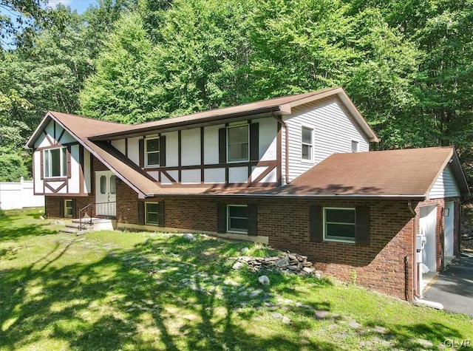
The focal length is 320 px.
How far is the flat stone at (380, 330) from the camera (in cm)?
598.6
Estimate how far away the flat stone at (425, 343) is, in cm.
562.5
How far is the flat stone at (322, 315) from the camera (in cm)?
648.8
